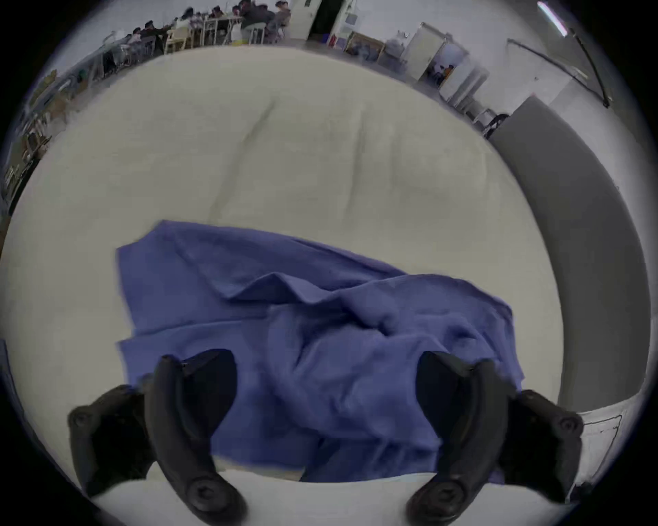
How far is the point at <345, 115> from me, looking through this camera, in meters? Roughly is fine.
0.26 m from the camera.

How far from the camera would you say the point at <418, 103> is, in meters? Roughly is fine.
Roughly 0.47 m from the viewpoint.

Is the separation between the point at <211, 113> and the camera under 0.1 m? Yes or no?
No

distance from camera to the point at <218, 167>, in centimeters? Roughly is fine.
Roughly 16 cm.

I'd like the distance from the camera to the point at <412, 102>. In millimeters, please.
442 mm.

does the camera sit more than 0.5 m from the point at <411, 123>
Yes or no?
No

